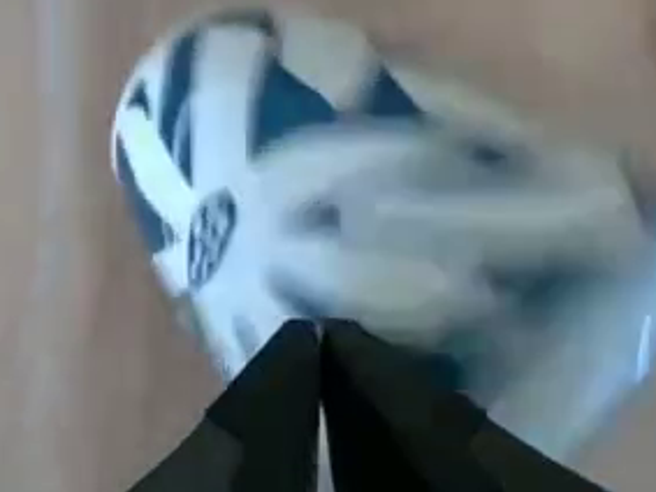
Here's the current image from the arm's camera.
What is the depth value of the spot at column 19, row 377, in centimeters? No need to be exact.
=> 19 centimeters.
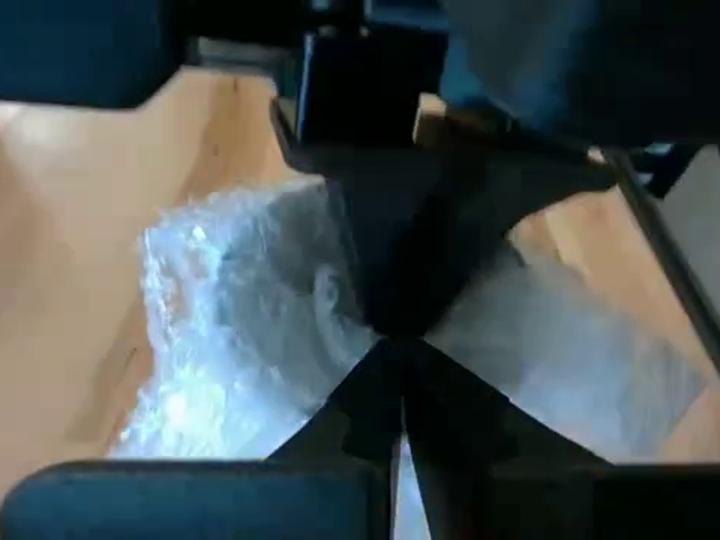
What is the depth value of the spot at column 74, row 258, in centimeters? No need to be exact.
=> 26 centimeters.
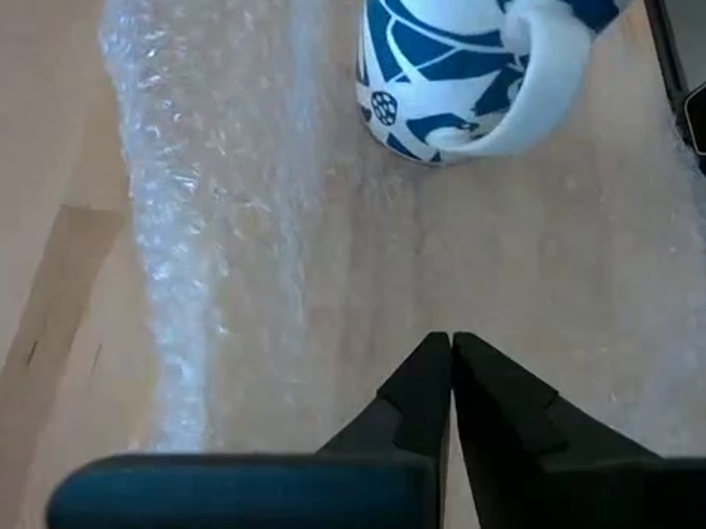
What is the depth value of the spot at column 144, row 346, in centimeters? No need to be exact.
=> 16 centimeters.
